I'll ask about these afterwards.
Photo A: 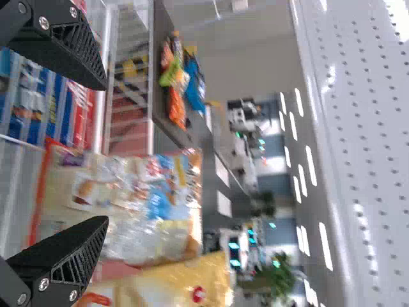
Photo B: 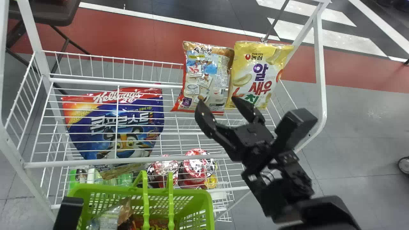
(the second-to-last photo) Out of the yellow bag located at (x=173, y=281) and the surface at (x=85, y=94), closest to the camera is the yellow bag located at (x=173, y=281).
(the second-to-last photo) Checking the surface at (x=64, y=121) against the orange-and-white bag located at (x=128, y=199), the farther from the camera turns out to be the surface at (x=64, y=121).
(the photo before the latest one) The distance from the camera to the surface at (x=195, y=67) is 172.9 centimetres.
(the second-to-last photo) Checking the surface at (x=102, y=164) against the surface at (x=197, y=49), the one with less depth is the surface at (x=102, y=164).
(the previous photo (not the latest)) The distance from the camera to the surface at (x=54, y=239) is 12.3 centimetres.
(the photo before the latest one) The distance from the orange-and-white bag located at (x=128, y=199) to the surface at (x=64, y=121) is 20.1 centimetres.
